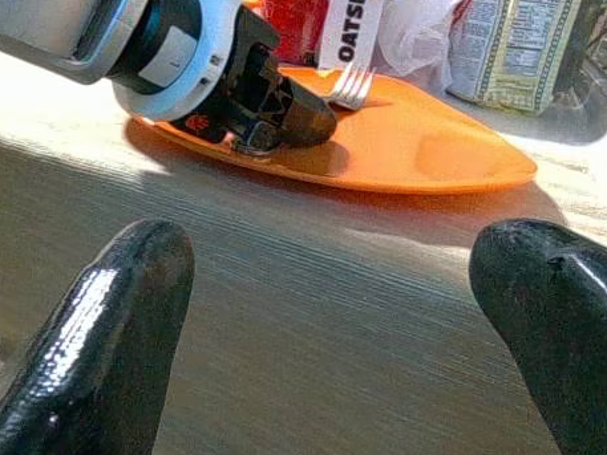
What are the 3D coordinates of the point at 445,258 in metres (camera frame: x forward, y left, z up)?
(0.199, -0.052, -0.011)

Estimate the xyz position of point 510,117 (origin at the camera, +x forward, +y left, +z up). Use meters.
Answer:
(0.461, -0.177, 0.095)

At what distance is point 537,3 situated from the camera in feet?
1.45

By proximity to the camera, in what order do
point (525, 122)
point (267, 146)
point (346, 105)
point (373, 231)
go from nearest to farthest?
1. point (373, 231)
2. point (267, 146)
3. point (346, 105)
4. point (525, 122)

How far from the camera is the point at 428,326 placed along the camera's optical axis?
187 millimetres

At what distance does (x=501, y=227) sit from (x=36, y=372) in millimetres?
77

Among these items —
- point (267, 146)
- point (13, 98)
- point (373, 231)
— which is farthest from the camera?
point (13, 98)

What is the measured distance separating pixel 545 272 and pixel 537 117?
0.44m

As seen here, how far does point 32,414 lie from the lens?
5.7cm

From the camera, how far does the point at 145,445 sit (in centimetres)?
7.9

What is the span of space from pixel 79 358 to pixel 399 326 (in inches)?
5.64

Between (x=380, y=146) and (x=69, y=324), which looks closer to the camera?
(x=69, y=324)

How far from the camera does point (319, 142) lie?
0.29 metres

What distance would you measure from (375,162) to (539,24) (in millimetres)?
279

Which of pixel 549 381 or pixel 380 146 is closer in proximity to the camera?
pixel 549 381

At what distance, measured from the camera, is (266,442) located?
24.8cm

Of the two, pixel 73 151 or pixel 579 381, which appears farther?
pixel 73 151

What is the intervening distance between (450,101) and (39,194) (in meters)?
0.37

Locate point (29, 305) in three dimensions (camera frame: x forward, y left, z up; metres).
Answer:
(0.282, 0.145, -0.041)

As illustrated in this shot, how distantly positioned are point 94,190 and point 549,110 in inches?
17.13

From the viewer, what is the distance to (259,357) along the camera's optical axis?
226 millimetres

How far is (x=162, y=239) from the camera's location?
9.0 centimetres

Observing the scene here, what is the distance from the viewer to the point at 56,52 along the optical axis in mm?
178
